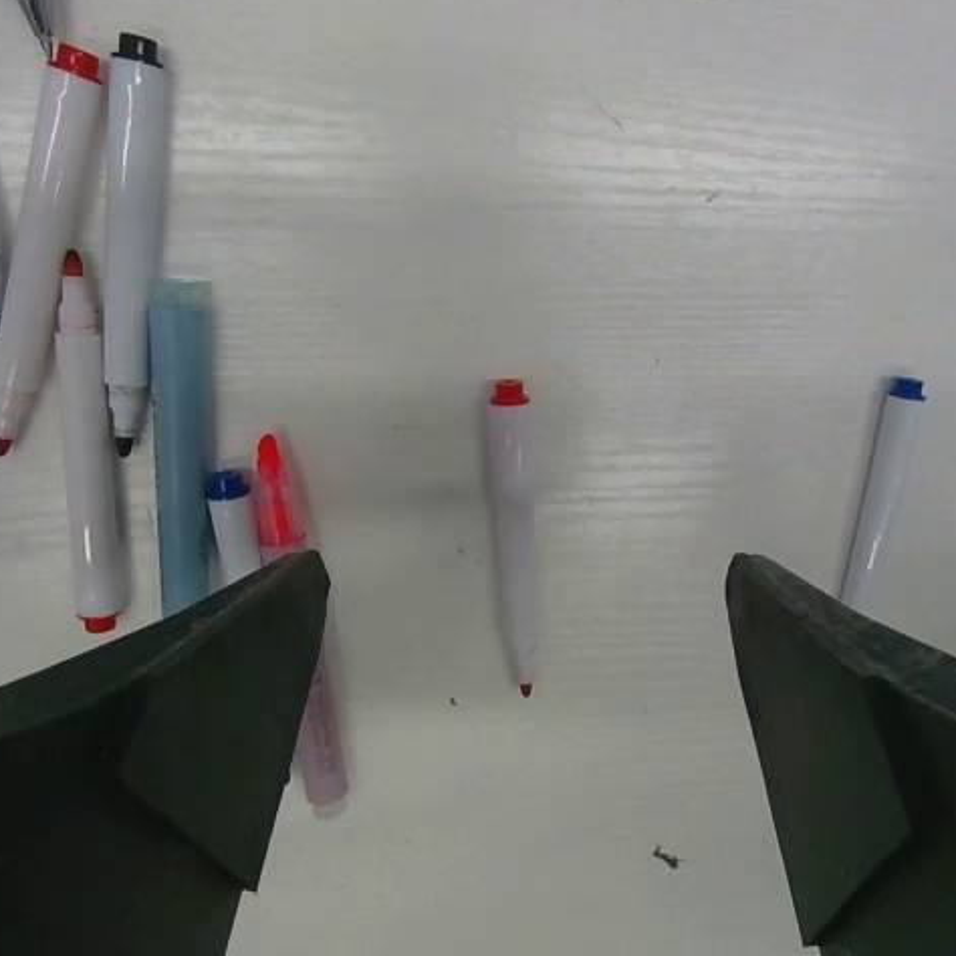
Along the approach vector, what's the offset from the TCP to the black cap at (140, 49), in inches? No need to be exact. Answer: Around 3 in to go.
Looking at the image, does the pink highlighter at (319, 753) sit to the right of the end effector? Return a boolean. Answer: false
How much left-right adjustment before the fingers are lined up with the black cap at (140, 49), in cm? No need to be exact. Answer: My estimate is 8 cm left.
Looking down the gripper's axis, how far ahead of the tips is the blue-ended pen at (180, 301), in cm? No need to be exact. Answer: About 6 cm, forward only.
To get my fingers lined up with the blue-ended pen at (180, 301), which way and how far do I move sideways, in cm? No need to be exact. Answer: For the blue-ended pen at (180, 301): 8 cm left.
